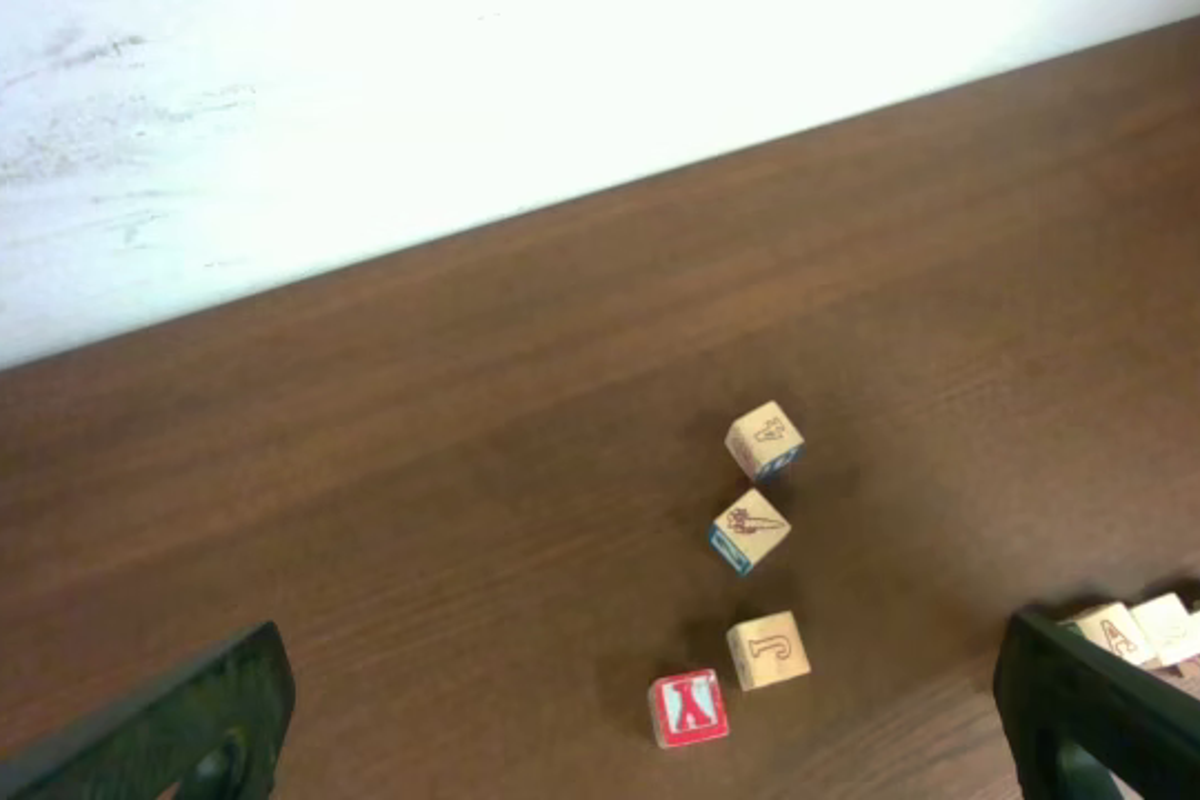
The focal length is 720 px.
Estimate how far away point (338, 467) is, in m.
0.41
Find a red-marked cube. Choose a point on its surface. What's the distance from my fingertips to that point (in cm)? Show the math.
Where the fingertips would meet: pixel (641, 656), depth ≈ 9.5 cm
Red-marked cube: pixel (687, 710), depth ≈ 33.8 cm
Ahead = object depth - fingertip depth = 33.8 - 9.5 = 24.3 cm
Right of the fingertips ≈ 1.9 cm
Down from the fingertips ≈ 11.1 cm
Straight-line distance = √(ahead² + right² + down²) = √(24.3² + 1.9² + 11.1²) = 26.8 cm
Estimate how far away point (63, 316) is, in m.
0.42
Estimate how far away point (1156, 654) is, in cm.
37.2
